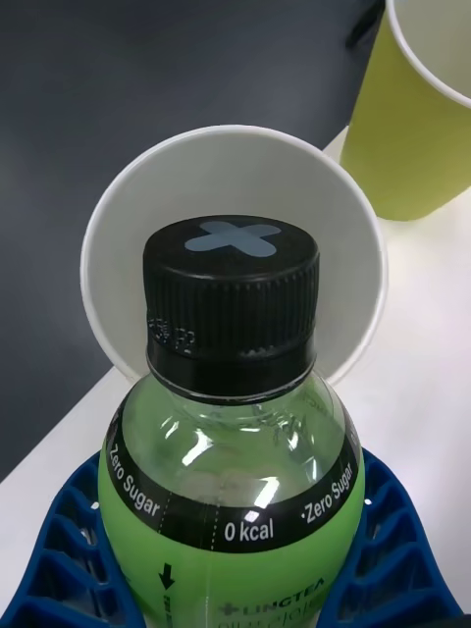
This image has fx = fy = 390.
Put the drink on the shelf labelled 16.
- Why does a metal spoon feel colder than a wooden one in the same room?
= Metal conducts heat away from your hand faster than wood does.
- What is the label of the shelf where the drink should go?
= Shelf 16
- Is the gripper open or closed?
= Partly open, around a bottle
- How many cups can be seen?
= There are two cups in view.
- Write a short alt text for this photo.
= A bottle of green drink with a black cap sits between blue gripper fingers, with a white cup and a yellow-green cup behind it.
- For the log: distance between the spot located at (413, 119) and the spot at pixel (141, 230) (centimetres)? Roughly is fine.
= 26
